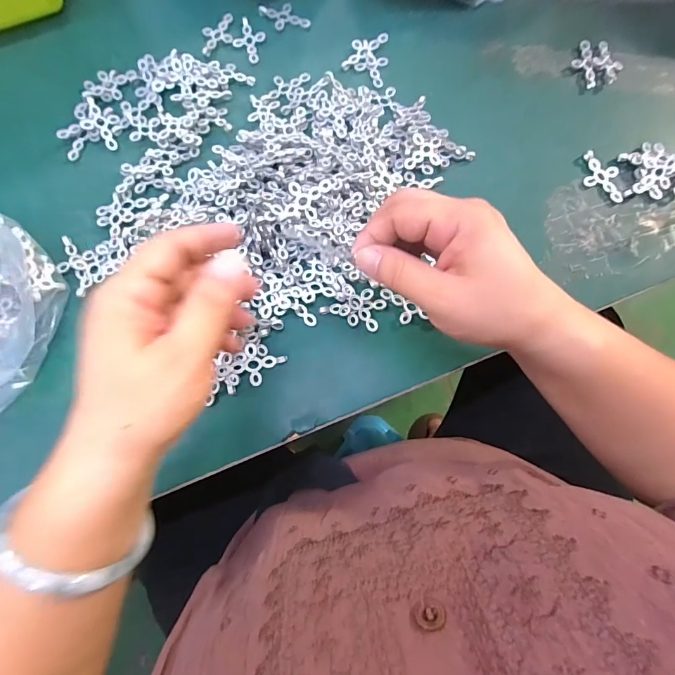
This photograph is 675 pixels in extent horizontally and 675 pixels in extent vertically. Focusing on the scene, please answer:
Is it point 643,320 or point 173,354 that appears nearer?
point 173,354

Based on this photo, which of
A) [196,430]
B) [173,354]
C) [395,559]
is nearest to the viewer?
[173,354]

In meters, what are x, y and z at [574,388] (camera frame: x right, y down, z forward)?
(0.130, 0.028, 0.217)

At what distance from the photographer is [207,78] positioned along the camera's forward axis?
1.121 feet

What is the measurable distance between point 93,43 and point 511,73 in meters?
0.385

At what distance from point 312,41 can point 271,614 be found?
0.435m

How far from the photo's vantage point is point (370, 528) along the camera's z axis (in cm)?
21.9

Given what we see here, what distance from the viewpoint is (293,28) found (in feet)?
1.188

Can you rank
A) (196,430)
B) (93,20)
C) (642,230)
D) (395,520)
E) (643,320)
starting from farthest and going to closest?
(643,320), (93,20), (642,230), (196,430), (395,520)

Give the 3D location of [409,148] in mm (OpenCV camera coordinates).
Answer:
(58, -153, 318)

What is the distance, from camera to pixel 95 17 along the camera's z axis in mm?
370

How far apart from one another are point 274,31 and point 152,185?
186 millimetres

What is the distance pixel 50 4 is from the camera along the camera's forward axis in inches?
14.10

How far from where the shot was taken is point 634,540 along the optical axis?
16.5cm

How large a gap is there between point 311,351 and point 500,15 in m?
0.359

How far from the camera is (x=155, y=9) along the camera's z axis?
14.74 inches

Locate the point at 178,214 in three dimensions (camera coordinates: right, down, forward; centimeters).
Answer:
(-12.2, -9.4, 30.1)

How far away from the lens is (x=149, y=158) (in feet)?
1.071

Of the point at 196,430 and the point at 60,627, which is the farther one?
the point at 196,430

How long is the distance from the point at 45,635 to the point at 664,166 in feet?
1.641

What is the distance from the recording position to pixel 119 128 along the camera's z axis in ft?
1.101

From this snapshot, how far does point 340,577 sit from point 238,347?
0.162 metres

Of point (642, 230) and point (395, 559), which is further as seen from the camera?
point (642, 230)
